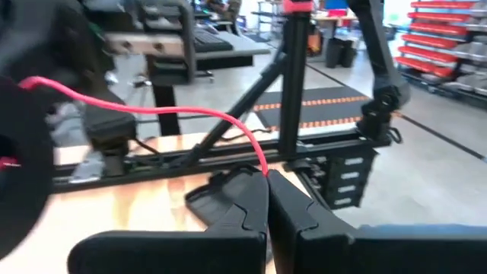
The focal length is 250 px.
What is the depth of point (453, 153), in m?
1.96
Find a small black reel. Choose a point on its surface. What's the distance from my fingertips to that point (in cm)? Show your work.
Where the fingertips would meet: at (268, 182), depth ≈ 11.0 cm
Small black reel: at (29, 193), depth ≈ 10.0 cm
Forward = object depth − fingertip depth = 10.0 − 11.0 = -1.0 cm
Right of the fingertips ≈ -9.9 cm
Down from the fingertips ≈ 0.3 cm
Distance = √(forward² + right² + down²) = √((-1.0)² + (-9.9)² + 0.3²) = 10.0 cm
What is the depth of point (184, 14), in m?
0.14
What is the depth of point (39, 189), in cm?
10.5
